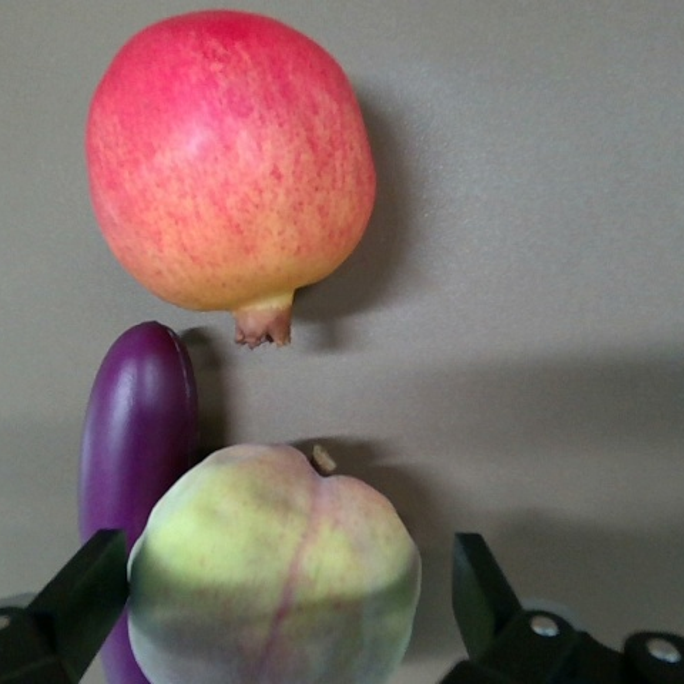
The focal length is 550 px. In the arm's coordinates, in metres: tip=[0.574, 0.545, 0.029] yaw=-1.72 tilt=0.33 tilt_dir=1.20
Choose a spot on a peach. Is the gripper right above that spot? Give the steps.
Peach: at (272, 570)
Spot straight below the gripper: (296, 544)
Gap right in the picture ≈ 0.008 m (measured in the arm's xy plane; from this camera angle, the point appears left of the landing spot)
Gap up in the picture ≈ 0.009 m (measured in the arm's xy plane; from this camera angle, the point appears below the landing spot)
Picture right, in the arm's axes = (cos(yaw), sin(yaw)) = (cos(-1.72), sin(-1.72)) = (-0.149, -0.989)
Picture up, in the arm's axes = (-sin(yaw), cos(yaw)) = (0.989, -0.149)
Move = gap right × picture right + gap up × picture up = 0.008 × (-0.149, -0.989) + 0.009 × (0.989, -0.149) = (0.008, -0.009) m
Goal = tip + move = (0.574, 0.545) + (0.008, -0.009) = (0.582, 0.536) m
Distance to move = √(0.008² + (-0.009)²) = 0.012 m
Lined up (within 0.02 m)? 0.012 < 0.02, so yes
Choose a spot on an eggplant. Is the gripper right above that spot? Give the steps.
Eggplant: at (137, 426)
Spot straight below the gripper: (296, 544)
Gap right in the picture ≈ -0.047 m
Gap up in the picture ≈ 0.035 m
Picture right, in the arm's axes = (cos(yaw), sin(yaw)) = (cos(-1.72), sin(-1.72)) = (-0.149, -0.989)
Picture up, in the arm's axes = (-sin(yaw), cos(yaw)) = (0.989, -0.149)
Move = gap right × picture right + gap up × picture up = -0.047 × (-0.149, -0.989) + 0.035 × (0.989, -0.149) = (0.042, 0.041) m
Goal = tip + move = (0.574, 0.545) + (0.042, 0.041) = (0.616, 0.586) m
Distance to move = √(0.042² + 0.041²) = 0.059 m
Lined up (within 0.02 m)? 0.059 ≥ 0.02, so no
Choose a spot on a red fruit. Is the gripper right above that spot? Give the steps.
Red fruit: at (230, 158)
Spot straight below the gripper: (296, 544)
Gap right in the picture ≈ 0.003 m
Gap up in the picture ≈ 0.103 m
Picture right, in the arm's axes = (cos(yaw), sin(yaw)) = (cos(-1.72), sin(-1.72)) = (-0.149, -0.989)
Picture up, in the arm's axes = (-sin(yaw), cos(yaw)) = (0.989, -0.149)
Move = gap right × picture right + gap up × picture up = 0.003 × (-0.149, -0.989) + 0.103 × (0.989, -0.149) = (0.101, -0.018) m
Goal = tip + move = (0.574, 0.545) + (0.101, -0.018) = (0.675, 0.527) m
Distance to move = √(0.101² + (-0.018)²) = 0.103 m
Lined up (within 0.02 m)? 0.103 ≥ 0.02, so no
